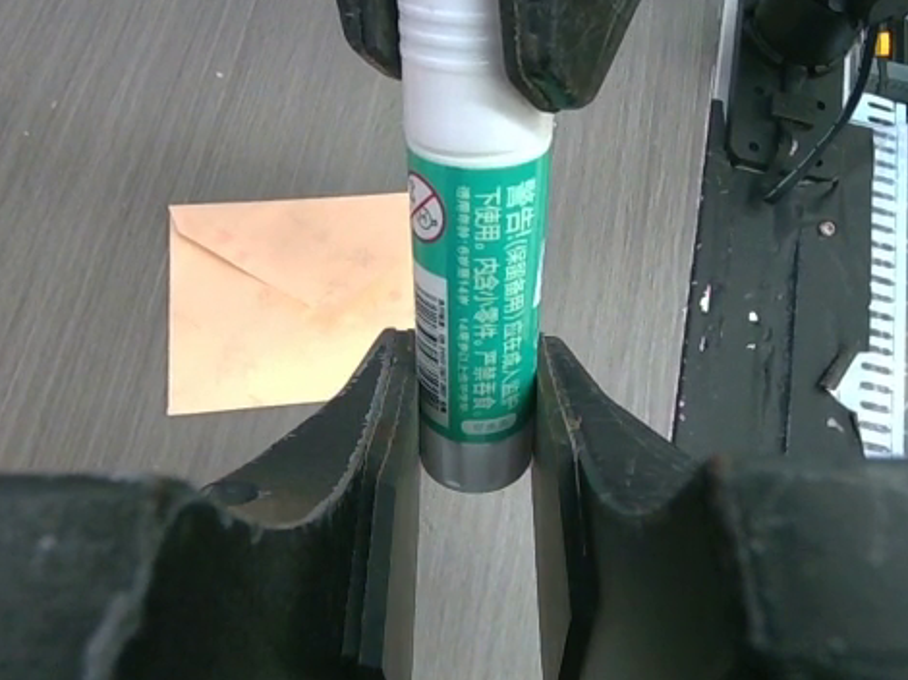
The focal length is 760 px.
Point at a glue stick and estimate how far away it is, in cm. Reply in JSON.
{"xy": [476, 136], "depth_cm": 9.3}
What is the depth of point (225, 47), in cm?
44.3
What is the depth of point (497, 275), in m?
0.104
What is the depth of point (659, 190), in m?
0.445
